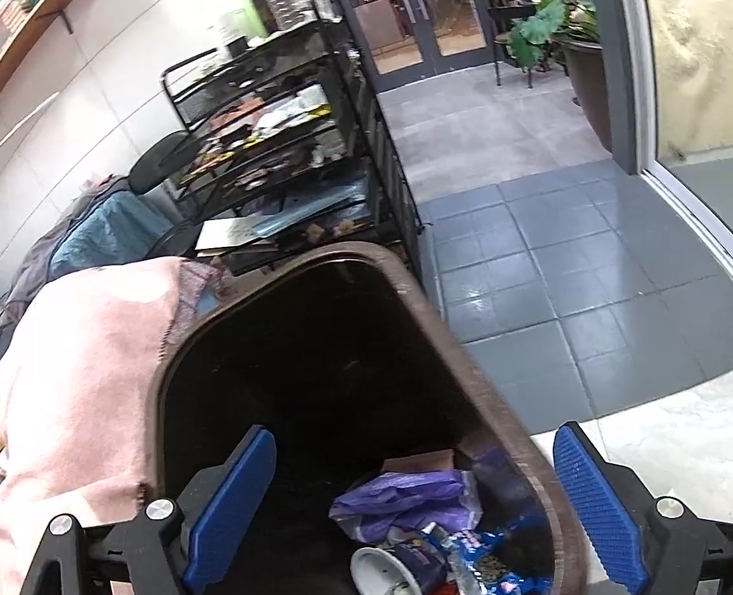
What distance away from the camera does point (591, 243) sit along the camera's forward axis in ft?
3.478

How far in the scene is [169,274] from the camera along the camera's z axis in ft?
1.392

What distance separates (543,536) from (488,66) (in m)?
4.262

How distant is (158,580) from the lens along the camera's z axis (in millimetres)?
49

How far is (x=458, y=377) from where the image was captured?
0.176 metres

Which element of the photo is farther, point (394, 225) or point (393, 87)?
point (393, 87)

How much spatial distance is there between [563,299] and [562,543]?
0.974 m

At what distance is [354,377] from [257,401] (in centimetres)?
9.4

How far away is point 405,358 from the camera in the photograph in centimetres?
34.0

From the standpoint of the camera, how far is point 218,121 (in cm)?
64.1

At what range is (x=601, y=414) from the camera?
0.702 meters

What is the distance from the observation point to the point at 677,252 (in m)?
0.885

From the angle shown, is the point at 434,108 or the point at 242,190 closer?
the point at 242,190

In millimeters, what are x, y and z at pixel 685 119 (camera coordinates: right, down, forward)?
(1109, -679, 949)

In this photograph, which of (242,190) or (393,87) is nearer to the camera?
(242,190)

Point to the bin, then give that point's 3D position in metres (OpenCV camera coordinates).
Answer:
(560, 557), at (0.065, 0.090, 0.101)

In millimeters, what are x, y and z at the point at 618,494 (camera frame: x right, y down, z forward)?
(54, 43, 65)

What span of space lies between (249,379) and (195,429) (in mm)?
70
